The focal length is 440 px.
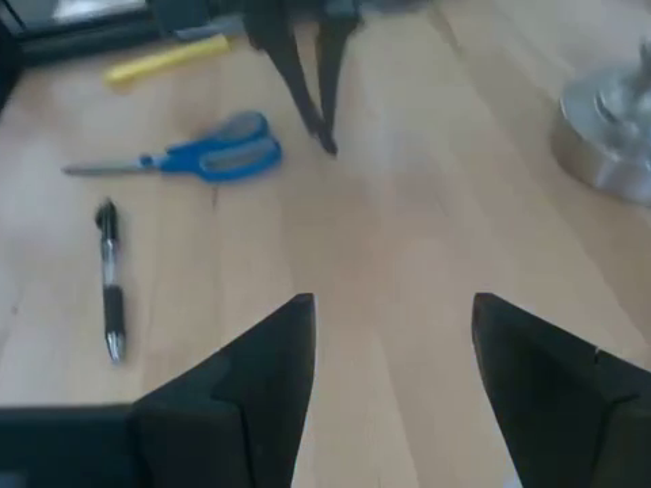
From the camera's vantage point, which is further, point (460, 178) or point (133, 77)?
point (133, 77)

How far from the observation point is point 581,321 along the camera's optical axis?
23.7 centimetres

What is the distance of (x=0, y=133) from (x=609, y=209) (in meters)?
0.55

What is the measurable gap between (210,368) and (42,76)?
583 millimetres

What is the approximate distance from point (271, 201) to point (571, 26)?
363 millimetres

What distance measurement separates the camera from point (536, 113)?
0.36m

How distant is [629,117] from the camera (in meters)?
0.28

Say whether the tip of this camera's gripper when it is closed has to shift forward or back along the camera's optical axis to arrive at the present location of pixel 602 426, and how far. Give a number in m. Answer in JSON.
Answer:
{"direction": "back", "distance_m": 0.052}

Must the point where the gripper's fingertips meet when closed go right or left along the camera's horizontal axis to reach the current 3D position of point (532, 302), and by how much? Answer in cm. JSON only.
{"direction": "right", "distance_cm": 10.2}

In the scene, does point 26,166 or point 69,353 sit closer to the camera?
point 69,353

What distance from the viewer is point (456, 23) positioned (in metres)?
0.47

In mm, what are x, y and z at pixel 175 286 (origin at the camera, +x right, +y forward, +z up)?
(-99, 303, -29)

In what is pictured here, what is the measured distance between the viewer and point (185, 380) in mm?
64

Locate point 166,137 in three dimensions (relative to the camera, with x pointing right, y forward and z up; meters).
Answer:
(-0.143, 0.412, 0.097)

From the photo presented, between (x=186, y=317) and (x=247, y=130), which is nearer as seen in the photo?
(x=186, y=317)

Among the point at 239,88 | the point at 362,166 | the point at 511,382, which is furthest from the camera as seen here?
the point at 239,88

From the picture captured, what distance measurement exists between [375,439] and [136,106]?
0.40 meters

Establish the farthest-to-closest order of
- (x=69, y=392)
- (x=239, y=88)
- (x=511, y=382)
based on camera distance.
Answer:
1. (x=239, y=88)
2. (x=69, y=392)
3. (x=511, y=382)

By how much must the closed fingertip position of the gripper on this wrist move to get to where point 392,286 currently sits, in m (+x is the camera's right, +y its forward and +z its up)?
(0.022, 0.166, -0.008)

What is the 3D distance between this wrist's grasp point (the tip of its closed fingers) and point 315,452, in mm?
144

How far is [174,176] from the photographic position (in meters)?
0.38

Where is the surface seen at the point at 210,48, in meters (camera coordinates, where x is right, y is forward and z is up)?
(-0.126, 0.500, 0.218)

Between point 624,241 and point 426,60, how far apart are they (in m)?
0.26

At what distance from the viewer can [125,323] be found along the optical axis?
29.1 centimetres

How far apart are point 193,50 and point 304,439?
43.9 cm

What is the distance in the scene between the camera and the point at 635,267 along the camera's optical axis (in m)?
0.25

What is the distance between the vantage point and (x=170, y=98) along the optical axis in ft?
1.49
